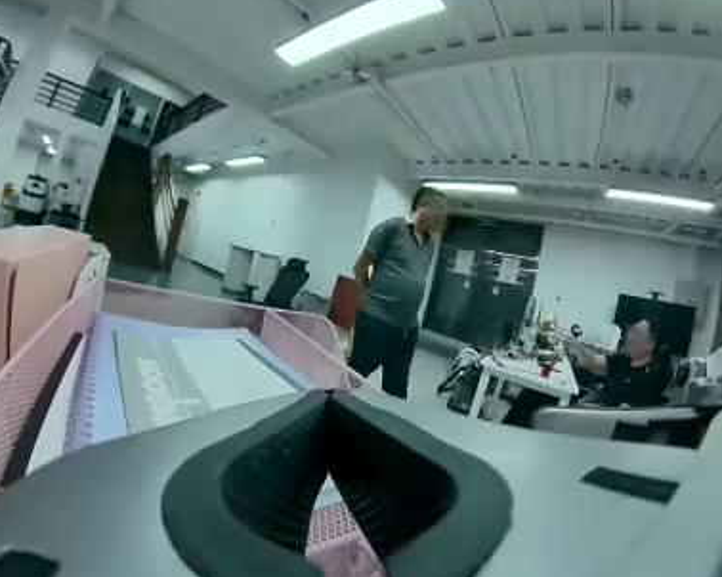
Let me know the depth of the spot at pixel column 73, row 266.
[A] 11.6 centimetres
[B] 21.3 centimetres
[B]
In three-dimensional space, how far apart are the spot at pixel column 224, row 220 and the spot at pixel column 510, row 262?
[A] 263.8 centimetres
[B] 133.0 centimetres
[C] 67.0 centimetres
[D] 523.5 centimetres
[D]
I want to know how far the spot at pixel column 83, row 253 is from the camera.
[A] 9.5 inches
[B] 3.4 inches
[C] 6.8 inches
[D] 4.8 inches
[A]
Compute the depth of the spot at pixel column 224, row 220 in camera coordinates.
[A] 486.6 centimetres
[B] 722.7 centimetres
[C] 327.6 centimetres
[A]
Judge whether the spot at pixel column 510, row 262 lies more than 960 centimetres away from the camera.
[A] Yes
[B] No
[B]
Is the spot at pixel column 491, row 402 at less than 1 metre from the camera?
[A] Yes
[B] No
[B]
